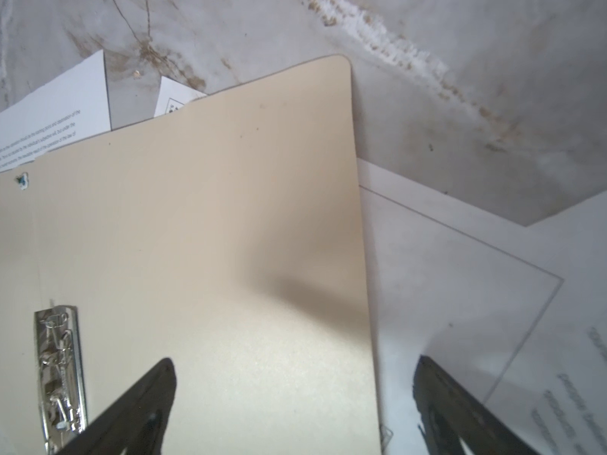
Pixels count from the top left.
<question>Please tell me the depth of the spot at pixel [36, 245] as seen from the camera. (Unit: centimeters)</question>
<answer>19.6 cm.</answer>
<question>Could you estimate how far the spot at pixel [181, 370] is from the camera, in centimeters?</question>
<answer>14.5 cm.</answer>
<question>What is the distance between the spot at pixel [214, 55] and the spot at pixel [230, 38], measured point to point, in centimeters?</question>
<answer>1.1 cm.</answer>
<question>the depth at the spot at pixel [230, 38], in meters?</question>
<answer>0.126 m.</answer>
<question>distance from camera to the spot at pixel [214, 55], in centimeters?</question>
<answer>13.0 cm.</answer>
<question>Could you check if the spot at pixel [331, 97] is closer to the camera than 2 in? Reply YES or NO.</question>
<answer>NO.</answer>
